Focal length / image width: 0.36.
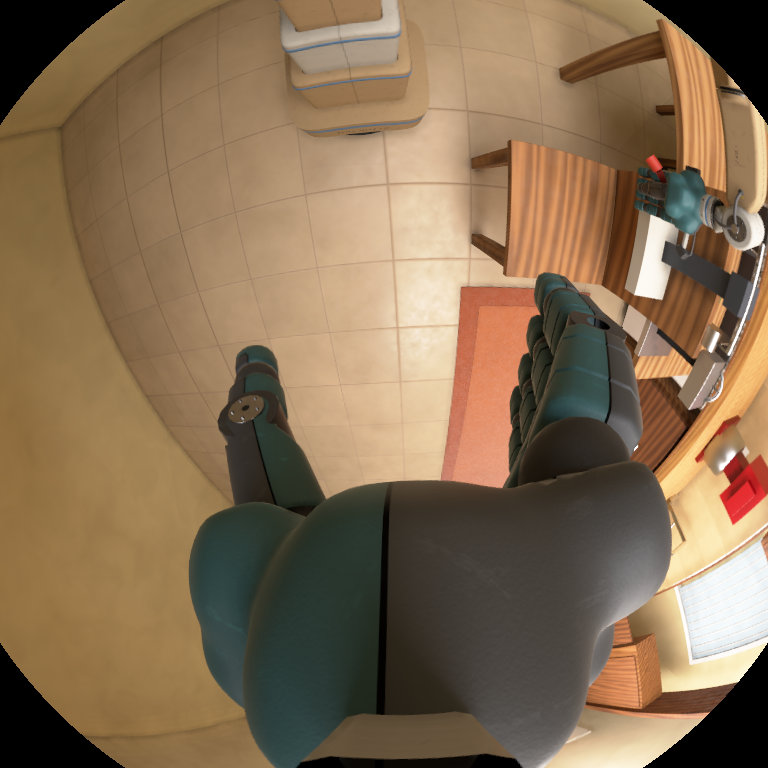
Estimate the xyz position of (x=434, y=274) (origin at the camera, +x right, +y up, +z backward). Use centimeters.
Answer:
(24.0, 52.0, -124.2)

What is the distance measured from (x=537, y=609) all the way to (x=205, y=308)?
1.724 metres

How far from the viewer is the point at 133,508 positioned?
142.5 cm

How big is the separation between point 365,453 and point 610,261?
1.953 meters

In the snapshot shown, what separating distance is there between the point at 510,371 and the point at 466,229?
0.879 metres

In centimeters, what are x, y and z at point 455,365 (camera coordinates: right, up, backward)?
(40.9, 10.6, -156.0)

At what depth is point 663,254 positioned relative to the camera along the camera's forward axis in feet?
1.311

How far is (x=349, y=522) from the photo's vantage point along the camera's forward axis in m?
0.030

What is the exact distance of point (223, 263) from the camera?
1.172 m

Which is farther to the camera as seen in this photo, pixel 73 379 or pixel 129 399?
pixel 129 399

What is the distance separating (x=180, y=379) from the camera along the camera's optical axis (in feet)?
5.414

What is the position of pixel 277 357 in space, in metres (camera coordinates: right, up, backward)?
(-0.622, 0.155, -1.545)

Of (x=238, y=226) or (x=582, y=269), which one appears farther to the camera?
(x=238, y=226)

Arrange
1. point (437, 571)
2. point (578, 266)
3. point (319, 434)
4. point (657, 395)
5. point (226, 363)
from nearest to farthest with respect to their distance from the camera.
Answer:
1. point (437, 571)
2. point (578, 266)
3. point (657, 395)
4. point (226, 363)
5. point (319, 434)

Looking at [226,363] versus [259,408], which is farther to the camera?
[226,363]

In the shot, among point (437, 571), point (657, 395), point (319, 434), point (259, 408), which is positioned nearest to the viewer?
point (437, 571)

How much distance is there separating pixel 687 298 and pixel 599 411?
0.842 m

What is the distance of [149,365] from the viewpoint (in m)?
1.567

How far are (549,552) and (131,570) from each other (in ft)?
8.939

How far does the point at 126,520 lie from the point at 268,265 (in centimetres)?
217.9

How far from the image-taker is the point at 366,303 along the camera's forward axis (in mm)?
1343

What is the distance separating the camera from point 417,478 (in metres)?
2.336

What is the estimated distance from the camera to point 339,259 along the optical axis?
1.198 m
